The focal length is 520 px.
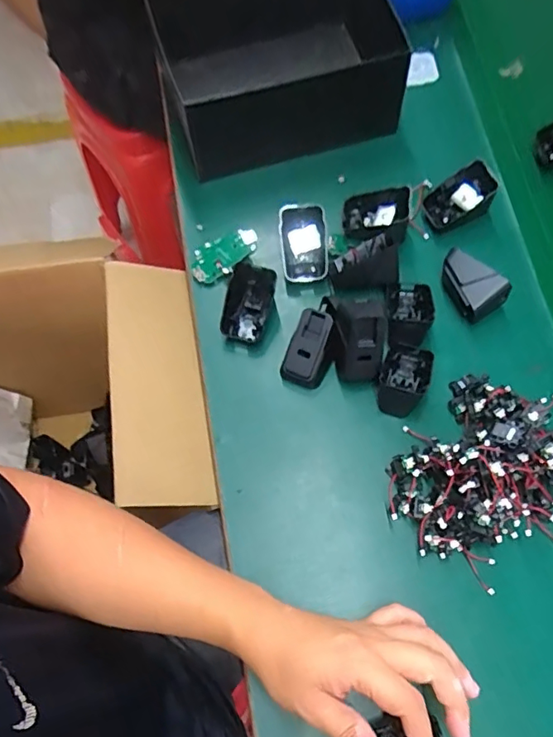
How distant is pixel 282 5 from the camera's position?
69.9 centimetres

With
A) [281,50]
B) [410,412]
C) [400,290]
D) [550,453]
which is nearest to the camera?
[550,453]

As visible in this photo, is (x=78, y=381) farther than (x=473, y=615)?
Yes

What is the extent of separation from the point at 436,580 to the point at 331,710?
0.505ft

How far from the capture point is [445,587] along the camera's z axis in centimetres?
40.9

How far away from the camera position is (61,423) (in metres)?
1.064

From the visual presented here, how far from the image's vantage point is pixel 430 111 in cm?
68.1

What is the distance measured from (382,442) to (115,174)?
0.885 m

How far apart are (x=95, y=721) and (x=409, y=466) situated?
31.2 centimetres

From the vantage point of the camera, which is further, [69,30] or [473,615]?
[69,30]

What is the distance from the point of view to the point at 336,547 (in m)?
0.437

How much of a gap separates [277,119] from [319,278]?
0.168 metres

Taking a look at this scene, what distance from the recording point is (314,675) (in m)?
0.311

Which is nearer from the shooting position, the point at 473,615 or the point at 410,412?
the point at 473,615

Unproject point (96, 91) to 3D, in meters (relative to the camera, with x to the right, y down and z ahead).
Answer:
(-0.272, -0.398, 0.961)

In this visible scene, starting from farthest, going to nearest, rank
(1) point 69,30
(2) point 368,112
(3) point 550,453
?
(1) point 69,30 > (2) point 368,112 > (3) point 550,453

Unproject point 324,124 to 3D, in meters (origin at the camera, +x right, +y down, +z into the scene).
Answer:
(0.054, -0.240, 0.636)

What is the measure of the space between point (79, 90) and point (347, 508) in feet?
2.762

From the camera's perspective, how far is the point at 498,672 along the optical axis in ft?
1.213

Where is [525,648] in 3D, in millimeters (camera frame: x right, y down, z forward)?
(206, 231, 379)

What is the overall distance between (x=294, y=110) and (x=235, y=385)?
0.948 ft

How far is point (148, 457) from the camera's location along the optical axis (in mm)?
633

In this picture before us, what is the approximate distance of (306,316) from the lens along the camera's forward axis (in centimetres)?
50.4
